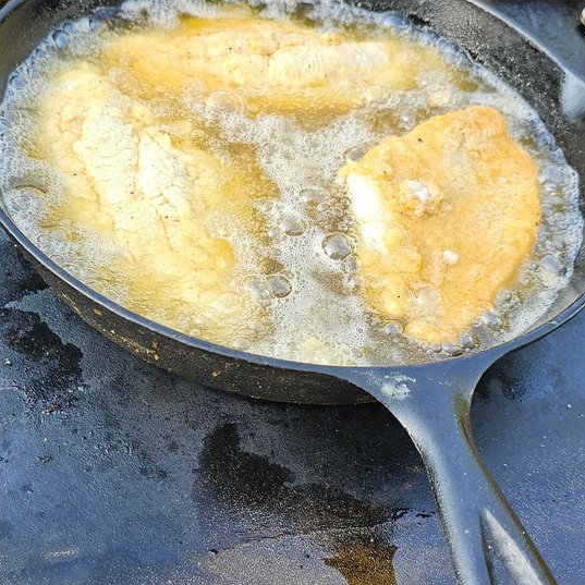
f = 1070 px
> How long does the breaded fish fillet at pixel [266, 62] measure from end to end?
Roughly 18.3 centimetres at its longest.
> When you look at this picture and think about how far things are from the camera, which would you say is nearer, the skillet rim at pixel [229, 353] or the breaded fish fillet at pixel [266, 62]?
The skillet rim, I think.
